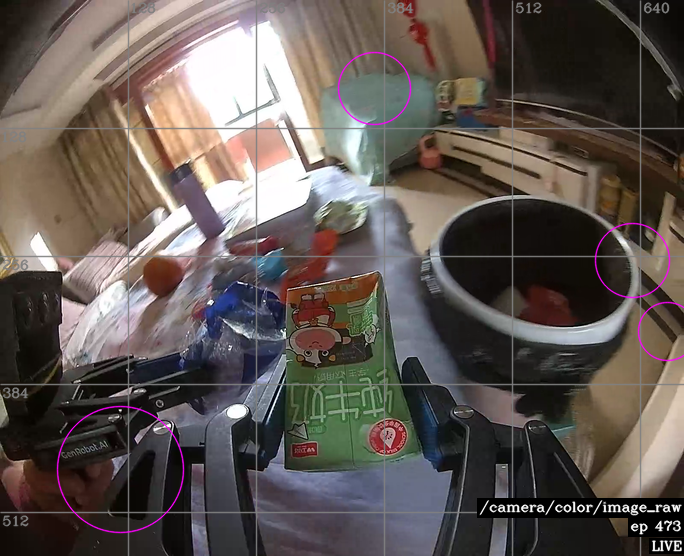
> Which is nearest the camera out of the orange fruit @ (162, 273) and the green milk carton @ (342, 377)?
The green milk carton is closest.
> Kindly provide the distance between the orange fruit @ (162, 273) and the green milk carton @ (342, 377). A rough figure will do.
Looks like 467 millimeters.
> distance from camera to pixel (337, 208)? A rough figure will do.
Around 336 millimeters.
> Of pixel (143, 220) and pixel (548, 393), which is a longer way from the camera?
I'd go with pixel (143, 220).
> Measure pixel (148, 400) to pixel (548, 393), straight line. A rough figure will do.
roughly 264 millimeters
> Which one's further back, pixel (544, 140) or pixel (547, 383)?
Pixel (544, 140) is the farther one.
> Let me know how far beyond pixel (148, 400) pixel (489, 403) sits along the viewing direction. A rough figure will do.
Around 58 millimeters deeper.
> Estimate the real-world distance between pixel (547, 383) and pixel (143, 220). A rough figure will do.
The distance is about 2755 millimeters.
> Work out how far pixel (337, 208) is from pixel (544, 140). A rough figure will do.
Close to 1084 millimeters.
